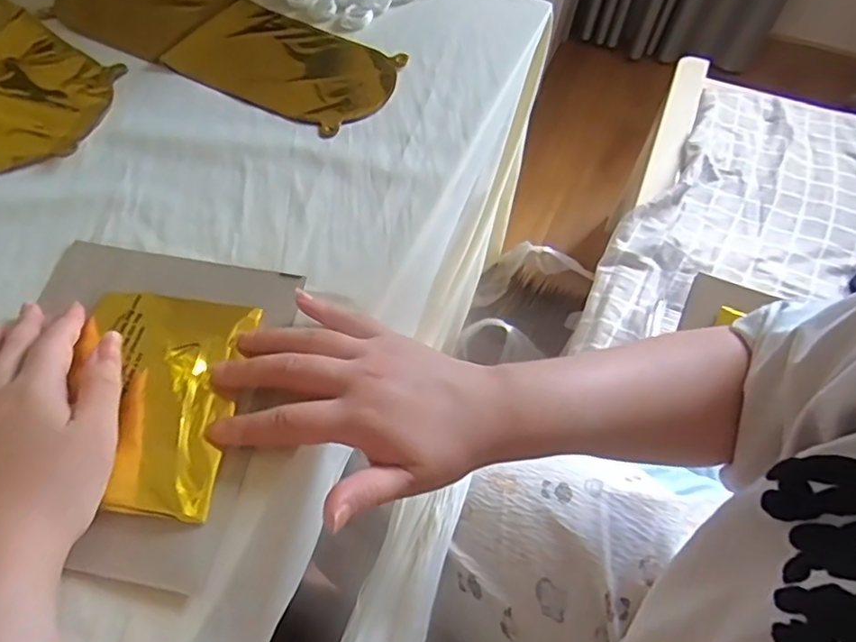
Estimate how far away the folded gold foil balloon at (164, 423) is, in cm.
34.2
